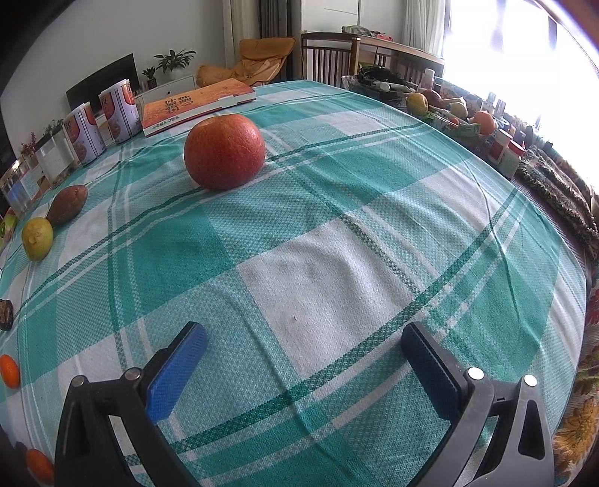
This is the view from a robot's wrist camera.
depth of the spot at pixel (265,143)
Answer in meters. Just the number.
0.224
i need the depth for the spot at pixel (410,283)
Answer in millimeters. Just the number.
126
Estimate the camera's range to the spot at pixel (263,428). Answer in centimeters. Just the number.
8.2
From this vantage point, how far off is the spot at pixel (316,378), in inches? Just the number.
3.8
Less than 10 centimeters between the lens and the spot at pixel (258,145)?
no
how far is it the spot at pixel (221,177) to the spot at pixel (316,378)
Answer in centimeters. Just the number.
15.0
